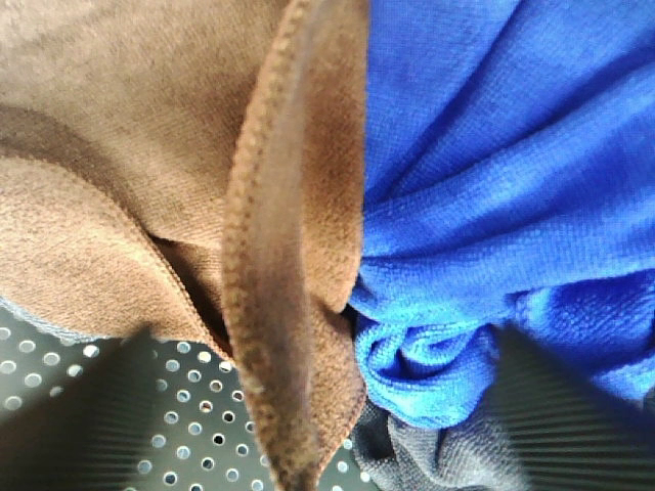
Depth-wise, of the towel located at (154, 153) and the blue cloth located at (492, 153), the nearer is the blue cloth.
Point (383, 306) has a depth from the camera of 5.8 inches.
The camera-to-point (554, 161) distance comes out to 4.5 inches.
